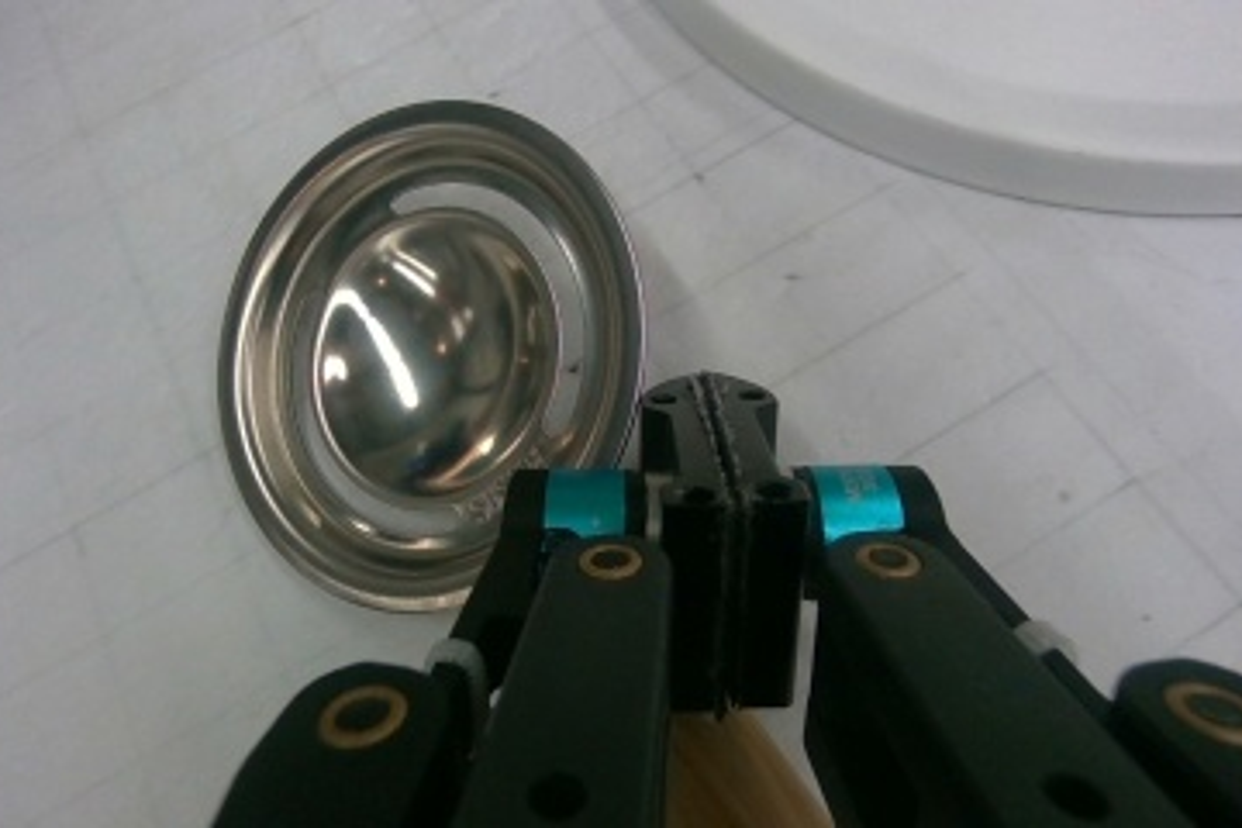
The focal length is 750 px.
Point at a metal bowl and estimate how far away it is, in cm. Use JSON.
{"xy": [432, 336], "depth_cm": 10.6}
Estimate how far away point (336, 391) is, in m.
0.107
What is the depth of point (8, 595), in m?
0.118
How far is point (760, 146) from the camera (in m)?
0.128
